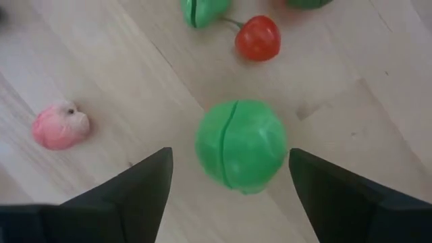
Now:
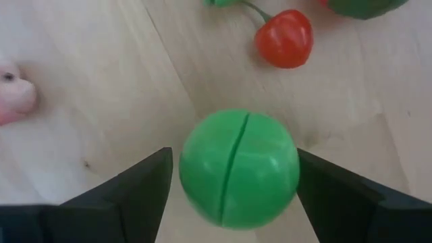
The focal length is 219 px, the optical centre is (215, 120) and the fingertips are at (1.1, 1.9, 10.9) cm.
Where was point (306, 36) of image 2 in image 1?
[272, 32]
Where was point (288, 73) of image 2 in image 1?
[270, 63]
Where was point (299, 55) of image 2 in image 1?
[270, 48]
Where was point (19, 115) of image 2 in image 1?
[82, 137]
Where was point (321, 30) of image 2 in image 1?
[290, 25]
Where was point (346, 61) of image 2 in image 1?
[317, 43]
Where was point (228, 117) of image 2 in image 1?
[222, 106]
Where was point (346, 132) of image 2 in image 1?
[333, 100]
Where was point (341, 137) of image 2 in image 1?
[329, 105]
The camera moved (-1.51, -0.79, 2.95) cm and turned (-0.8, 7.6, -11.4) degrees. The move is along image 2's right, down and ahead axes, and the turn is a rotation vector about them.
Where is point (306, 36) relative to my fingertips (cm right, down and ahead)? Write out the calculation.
In image 1: (272, 32)
Lens distortion: small
With the camera's turn undone = (272, 32) rotated by (0.8, -7.6, 11.4) degrees = (258, 41)
Disparity in x = 258 − 306 = -48 px
Pixels from centre = 258 − 215 = 43 px
Depth = (focal length × move right − pixels from centre × move ahead) / disparity = (219 × (-1.51) − 43 × 2.95) / (-48) = (-330.69 − 126.85) / (-48) = -457.54 / (-48) = 9.5 cm
Right of the camera = (x − centre x) × depth / focal length = (306 − 215) × 9.5 / 219 = 3.9 cm
Down from the camera = (y − centre y) × depth / focal length = (36 − 120) × 9.5 / 219 = -3.6 cm
Offset = (right, down, depth) − fingertips = (3.9, -3.6, 9.5) − (1.1, 1.9, 10.9) = (2.8, -5.5, -1.4) cm
Is that point where the fingertips would close? no
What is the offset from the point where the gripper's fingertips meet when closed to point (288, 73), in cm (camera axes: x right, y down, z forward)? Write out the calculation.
In image 1: (270, 63)
Lens distortion: small
With the camera's turn undone = (270, 63) rotated by (0.8, -7.6, 11.4) degrees = (250, 70)
Disparity in x = 250 − 288 = -38 px
Pixels from centre = 250 − 215 = 35 px
Depth = (focal length × move right − pixels from centre × move ahead) / disparity = (219 × (-1.51) − 35 × 2.95) / (-38) = (-330.69 − 103.25) / (-38) = -433.94 / (-38) = 11.4 cm
Right of the camera = (x − centre x) × depth / focal length = (288 − 215) × 11.4 / 219 = 3.8 cm
Down from the camera = (y − centre y) × depth / focal length = (73 − 120) × 11.4 / 219 = -2.4 cm
Offset = (right, down, depth) − fingertips = (3.8, -2.4, 11.4) − (1.1, 1.9, 10.9) = (2.7, -4.3, 0.5) cm
Is that point where the fingertips would close? no
